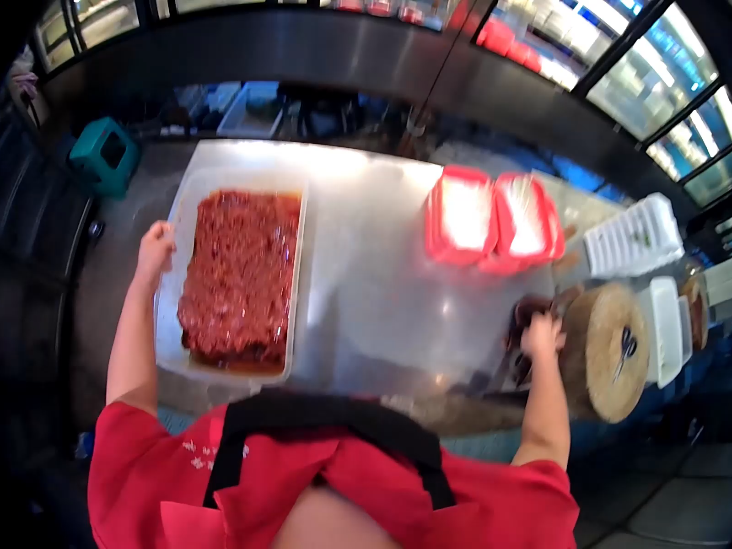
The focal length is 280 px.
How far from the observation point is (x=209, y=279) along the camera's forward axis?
18.71 inches

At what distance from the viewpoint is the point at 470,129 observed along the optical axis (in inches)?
59.85

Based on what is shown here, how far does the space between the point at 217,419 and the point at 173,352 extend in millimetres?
266

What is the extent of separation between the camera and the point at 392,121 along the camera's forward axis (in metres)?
1.272

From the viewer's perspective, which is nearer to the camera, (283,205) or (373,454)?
(373,454)

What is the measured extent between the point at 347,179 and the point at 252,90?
1601 mm

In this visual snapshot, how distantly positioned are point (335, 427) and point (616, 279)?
1.088m

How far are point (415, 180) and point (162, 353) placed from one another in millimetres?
667

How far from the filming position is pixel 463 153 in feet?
5.434

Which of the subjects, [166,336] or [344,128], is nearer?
[166,336]

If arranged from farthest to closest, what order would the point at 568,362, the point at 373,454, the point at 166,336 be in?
the point at 568,362 > the point at 166,336 > the point at 373,454

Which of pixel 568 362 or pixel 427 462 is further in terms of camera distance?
pixel 568 362

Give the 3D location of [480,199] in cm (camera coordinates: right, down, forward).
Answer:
(25.0, -16.7, 57.1)

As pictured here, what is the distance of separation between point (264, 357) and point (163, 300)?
0.686 feet

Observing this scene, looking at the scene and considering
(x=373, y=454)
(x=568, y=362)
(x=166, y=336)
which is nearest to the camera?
(x=373, y=454)

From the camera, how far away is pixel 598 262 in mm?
679

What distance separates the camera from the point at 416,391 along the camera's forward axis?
52.9 centimetres

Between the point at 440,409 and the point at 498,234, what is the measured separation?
1.109m

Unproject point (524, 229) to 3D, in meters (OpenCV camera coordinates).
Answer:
(0.342, -0.098, 0.538)

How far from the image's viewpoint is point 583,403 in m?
0.548

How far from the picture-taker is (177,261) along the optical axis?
1.443ft

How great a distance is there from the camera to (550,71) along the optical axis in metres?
0.988

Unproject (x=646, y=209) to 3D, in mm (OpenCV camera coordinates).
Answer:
(789, -186, 481)
